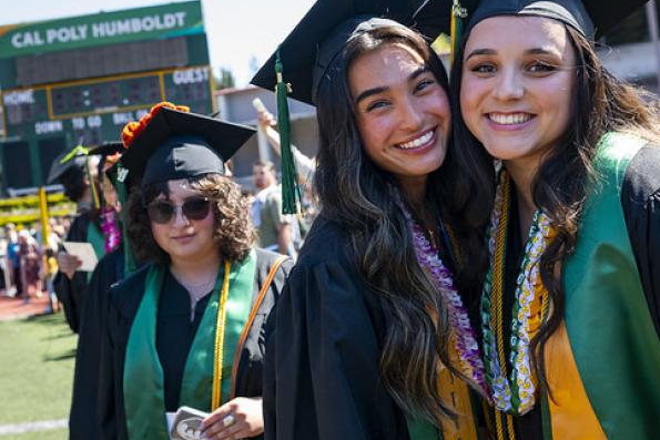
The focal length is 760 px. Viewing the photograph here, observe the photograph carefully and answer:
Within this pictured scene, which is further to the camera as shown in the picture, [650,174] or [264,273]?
[264,273]

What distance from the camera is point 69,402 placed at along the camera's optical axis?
766 centimetres

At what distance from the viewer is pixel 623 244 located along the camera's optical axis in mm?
1485

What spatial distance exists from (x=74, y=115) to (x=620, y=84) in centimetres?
1767

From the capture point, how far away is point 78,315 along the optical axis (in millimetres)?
4993

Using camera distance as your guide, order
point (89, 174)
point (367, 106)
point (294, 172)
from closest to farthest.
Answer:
point (367, 106), point (294, 172), point (89, 174)

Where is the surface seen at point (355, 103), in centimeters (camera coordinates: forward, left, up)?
(191, -6, 29)

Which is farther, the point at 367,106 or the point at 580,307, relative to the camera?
the point at 367,106

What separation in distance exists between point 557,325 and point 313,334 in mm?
493

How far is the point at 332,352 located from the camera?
1601mm

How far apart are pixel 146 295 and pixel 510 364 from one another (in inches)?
57.7

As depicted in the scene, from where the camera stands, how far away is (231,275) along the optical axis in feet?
8.94

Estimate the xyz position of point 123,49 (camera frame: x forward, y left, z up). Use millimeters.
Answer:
(18319, 5127, 4251)

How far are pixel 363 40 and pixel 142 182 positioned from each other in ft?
4.18

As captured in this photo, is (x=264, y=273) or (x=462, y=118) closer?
(x=462, y=118)

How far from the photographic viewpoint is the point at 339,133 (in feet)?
6.28

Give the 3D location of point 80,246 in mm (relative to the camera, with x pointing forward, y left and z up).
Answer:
(4052, 1363, -148)

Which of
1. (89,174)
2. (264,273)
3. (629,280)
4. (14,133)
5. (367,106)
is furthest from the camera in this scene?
(14,133)

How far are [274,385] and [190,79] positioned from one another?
56.5ft

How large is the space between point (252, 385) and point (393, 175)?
97 centimetres

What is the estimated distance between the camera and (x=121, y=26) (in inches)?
728

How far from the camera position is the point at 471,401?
1.78 metres

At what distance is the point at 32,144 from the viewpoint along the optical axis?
56.8 ft
